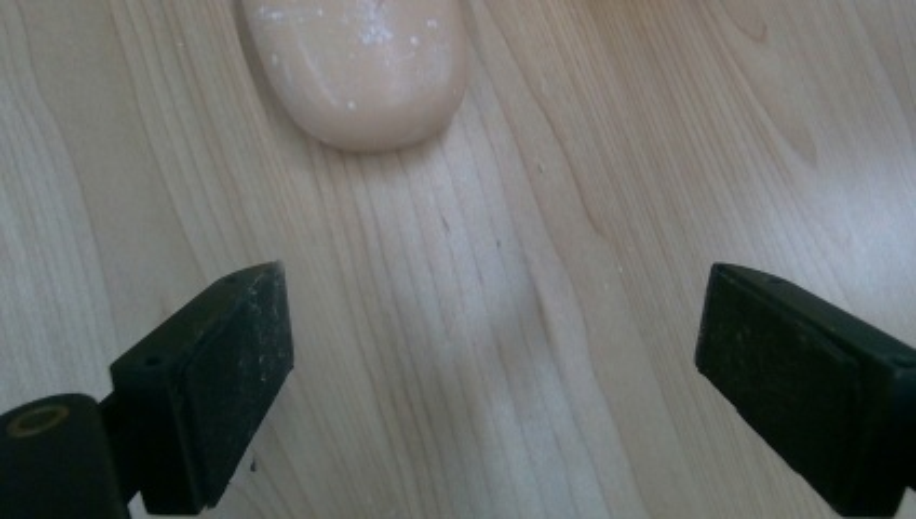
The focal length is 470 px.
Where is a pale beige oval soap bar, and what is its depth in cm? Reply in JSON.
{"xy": [364, 59], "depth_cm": 12.4}
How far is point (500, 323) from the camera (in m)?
0.14
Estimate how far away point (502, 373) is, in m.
0.14
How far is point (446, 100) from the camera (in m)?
0.14
